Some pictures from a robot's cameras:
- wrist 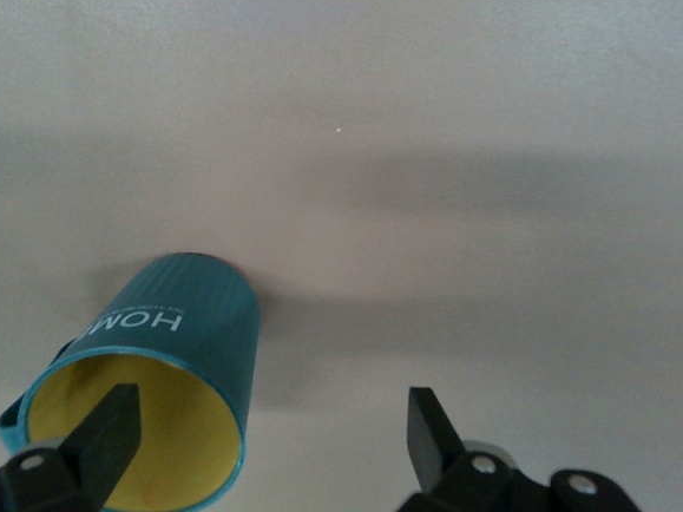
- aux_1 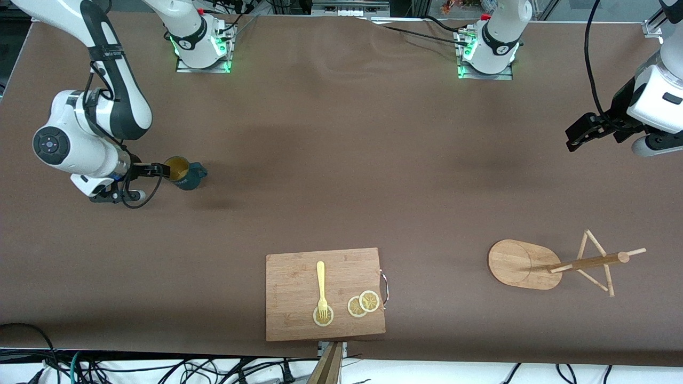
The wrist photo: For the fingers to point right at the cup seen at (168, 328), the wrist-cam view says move up.
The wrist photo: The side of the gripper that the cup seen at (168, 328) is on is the left.
